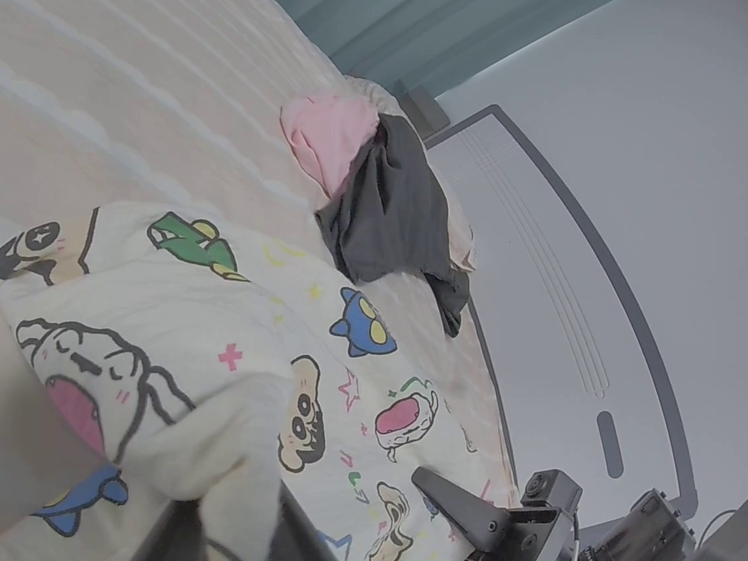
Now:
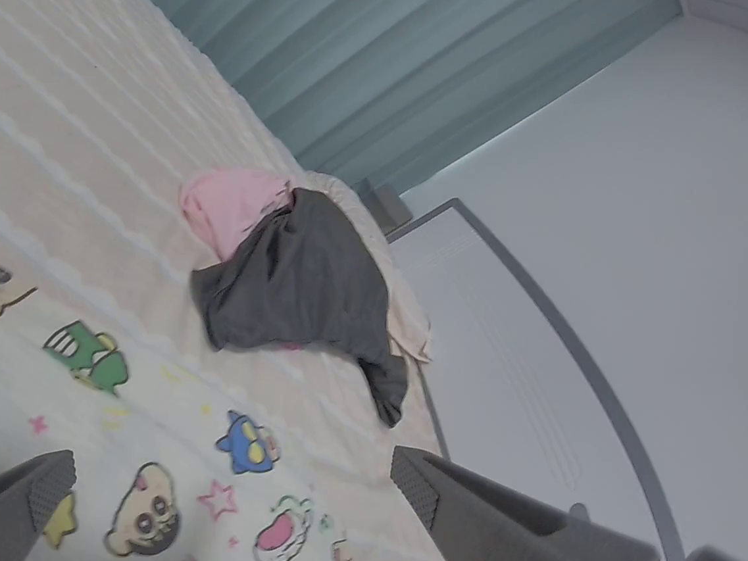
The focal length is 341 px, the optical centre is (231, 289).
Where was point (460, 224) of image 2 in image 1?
[499, 131]
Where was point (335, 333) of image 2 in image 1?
[420, 256]
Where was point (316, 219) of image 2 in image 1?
[406, 150]
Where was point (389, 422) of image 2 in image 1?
[452, 333]
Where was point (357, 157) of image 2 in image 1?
[388, 59]
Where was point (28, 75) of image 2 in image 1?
[124, 14]
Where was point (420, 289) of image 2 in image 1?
[462, 198]
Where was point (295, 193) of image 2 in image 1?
[383, 122]
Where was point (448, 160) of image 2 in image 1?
[485, 64]
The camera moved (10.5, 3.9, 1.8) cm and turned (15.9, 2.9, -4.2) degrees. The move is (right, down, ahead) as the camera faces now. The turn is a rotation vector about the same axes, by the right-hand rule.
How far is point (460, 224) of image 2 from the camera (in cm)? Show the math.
Match in image 1: (499, 131)
Lens distortion: too large to triangulate
Depth by eye ≈ 115.3 cm
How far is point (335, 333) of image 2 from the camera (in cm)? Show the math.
Match in image 1: (420, 256)
Lens distortion: too large to triangulate
Depth by eye ≈ 40.6 cm
